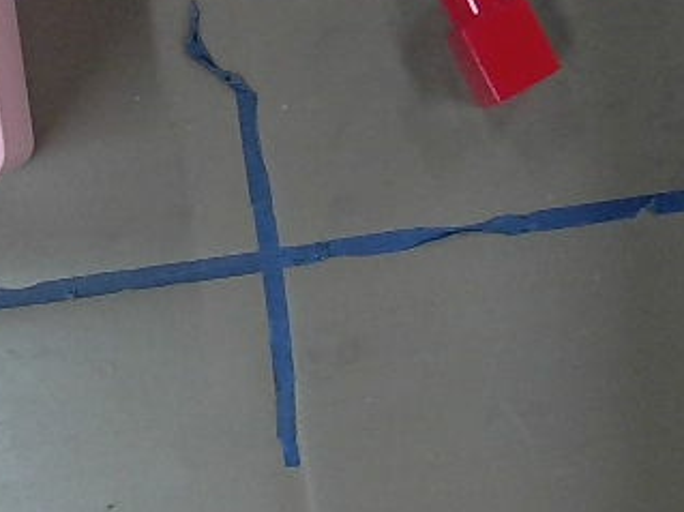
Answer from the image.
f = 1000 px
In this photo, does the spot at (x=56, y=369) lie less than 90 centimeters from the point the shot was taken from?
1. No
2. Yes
2
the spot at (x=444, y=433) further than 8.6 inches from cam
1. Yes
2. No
1
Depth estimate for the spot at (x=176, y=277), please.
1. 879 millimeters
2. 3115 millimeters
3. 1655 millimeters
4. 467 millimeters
4
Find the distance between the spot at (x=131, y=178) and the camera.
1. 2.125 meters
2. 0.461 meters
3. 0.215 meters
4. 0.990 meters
2
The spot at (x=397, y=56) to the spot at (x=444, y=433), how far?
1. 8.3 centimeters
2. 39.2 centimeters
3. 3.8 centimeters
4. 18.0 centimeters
4
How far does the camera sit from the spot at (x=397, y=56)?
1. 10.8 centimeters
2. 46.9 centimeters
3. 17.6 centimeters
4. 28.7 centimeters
2
